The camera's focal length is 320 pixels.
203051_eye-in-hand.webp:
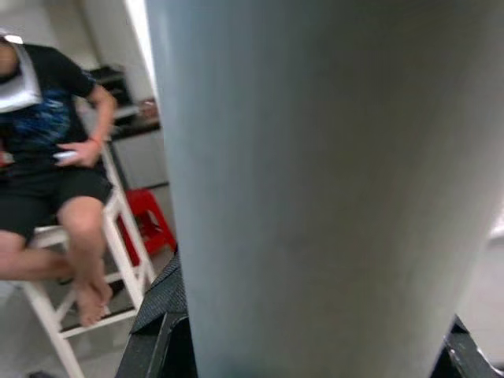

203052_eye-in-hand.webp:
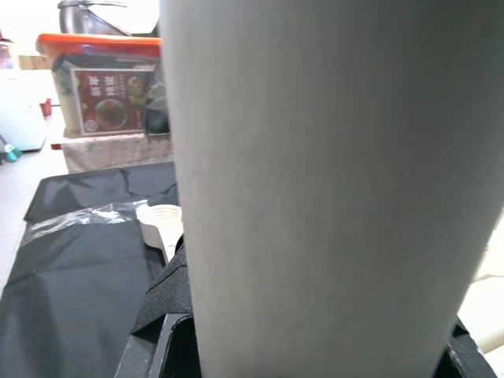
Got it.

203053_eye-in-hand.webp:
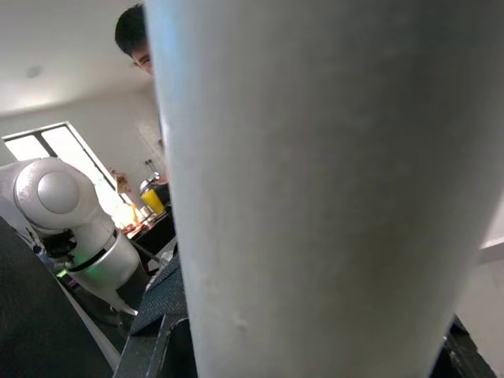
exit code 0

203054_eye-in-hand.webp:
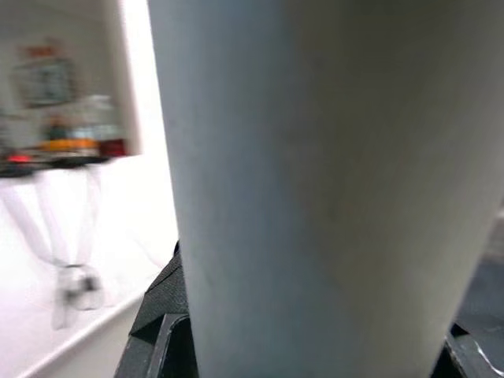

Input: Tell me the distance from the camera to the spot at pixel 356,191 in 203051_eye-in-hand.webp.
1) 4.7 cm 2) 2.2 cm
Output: 1
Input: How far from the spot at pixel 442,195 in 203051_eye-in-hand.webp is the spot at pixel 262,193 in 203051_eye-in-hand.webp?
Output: 2.7 cm
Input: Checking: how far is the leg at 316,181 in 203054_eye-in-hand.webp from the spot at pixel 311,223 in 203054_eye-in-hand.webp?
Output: 0.7 cm
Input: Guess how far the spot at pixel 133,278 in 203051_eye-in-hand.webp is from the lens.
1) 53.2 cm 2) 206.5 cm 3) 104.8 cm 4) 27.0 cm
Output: 3
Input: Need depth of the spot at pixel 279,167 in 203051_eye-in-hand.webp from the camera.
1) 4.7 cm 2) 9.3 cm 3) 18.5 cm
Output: 1
